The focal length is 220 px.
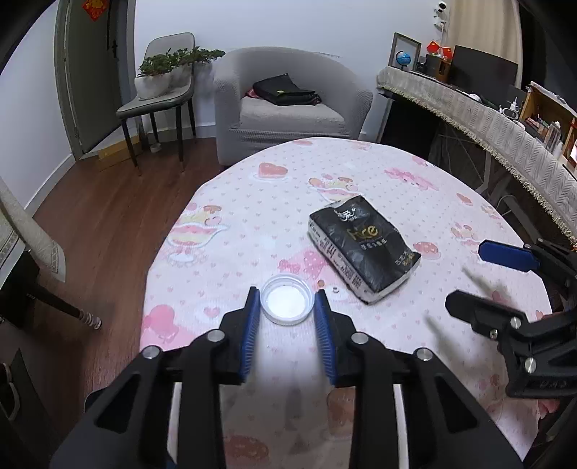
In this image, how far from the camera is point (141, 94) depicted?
823 mm

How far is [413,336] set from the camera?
0.386 feet

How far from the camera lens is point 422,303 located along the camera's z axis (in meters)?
0.135

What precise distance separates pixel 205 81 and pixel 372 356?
1606 millimetres

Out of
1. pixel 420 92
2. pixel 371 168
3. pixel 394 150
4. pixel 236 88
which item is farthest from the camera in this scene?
pixel 420 92

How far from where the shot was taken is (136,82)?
0.751 metres

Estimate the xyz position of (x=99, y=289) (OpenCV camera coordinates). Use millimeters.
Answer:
(-712, 192, 601)

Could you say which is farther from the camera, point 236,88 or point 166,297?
point 236,88

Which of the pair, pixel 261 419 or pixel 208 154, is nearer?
pixel 261 419

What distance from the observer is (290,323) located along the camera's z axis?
0.118 meters

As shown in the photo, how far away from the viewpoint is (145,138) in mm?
1292

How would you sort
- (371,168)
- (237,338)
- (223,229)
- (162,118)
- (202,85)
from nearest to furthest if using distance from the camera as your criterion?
(237,338), (223,229), (371,168), (202,85), (162,118)

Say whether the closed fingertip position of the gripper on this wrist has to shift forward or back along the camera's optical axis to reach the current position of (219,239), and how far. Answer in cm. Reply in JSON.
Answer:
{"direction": "forward", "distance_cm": 2.5}

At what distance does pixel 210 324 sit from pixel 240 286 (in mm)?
31

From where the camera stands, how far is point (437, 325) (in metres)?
0.122

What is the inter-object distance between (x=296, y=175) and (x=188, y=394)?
206 mm

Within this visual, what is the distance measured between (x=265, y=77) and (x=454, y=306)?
1.384 metres

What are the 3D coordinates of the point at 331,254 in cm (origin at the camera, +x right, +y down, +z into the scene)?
(2.9, 1.0, 14.4)

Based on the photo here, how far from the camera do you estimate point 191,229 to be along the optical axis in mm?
159

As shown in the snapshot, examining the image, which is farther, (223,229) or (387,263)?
(223,229)

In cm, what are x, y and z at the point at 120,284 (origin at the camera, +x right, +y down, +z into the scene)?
(-61.1, 16.5, 63.5)

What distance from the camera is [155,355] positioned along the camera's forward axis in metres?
0.062

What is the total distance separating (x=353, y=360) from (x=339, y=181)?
187mm

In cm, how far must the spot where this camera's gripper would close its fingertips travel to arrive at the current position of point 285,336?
2.5

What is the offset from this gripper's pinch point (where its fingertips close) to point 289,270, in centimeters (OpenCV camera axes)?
(0.2, -1.4, 1.4)

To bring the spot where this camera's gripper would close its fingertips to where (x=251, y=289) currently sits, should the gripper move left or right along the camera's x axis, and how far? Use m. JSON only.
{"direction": "left", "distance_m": 0.019}

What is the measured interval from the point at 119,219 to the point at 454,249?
1.181 metres
